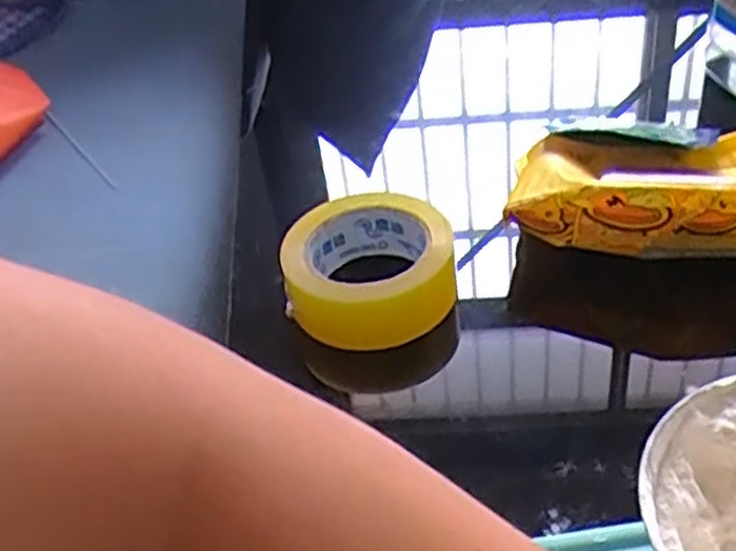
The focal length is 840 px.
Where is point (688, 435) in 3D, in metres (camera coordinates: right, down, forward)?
(0.145, 0.073, 0.376)

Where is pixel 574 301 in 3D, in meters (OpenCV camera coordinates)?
(0.140, 0.017, 0.564)

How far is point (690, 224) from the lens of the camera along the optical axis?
1.692ft

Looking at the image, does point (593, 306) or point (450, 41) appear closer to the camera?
point (593, 306)

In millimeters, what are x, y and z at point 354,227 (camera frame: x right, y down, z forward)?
(-9, -32, 561)

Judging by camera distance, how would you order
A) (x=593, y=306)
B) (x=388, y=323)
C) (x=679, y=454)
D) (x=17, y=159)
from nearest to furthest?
(x=679, y=454)
(x=388, y=323)
(x=593, y=306)
(x=17, y=159)

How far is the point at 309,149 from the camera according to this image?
6.431 feet

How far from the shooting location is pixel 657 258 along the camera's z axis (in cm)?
53.5

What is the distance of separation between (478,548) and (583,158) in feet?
1.41

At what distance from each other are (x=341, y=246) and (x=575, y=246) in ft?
0.51

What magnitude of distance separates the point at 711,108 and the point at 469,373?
42.9 cm

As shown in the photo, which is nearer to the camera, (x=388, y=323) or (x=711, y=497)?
(x=711, y=497)

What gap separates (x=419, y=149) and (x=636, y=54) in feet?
2.34

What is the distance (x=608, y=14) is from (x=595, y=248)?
6.446 ft

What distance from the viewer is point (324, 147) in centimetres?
213.5

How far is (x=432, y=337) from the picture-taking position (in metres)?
0.53

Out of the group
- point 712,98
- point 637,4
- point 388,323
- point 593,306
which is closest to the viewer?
point 388,323

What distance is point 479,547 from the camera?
19.6cm

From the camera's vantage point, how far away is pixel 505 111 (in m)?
2.69

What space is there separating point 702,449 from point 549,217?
0.20 meters

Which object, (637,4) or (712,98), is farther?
(637,4)

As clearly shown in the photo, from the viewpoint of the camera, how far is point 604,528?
39.8 cm

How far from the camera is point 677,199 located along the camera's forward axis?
495 mm
